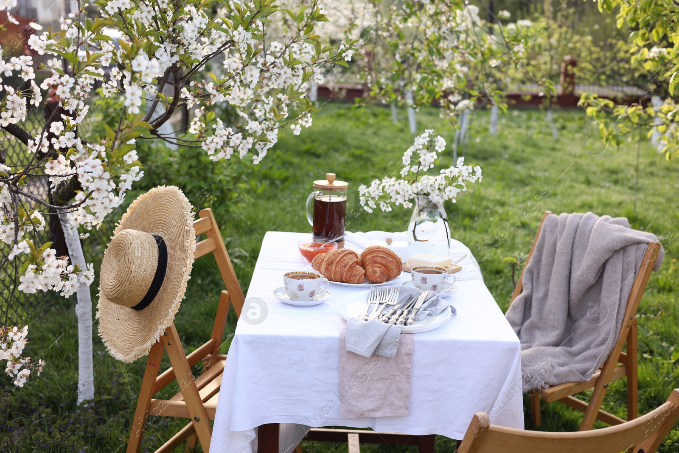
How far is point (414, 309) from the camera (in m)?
1.729
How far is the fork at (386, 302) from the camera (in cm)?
181.2
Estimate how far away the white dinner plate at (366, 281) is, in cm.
201.8
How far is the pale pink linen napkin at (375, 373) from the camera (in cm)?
158.6
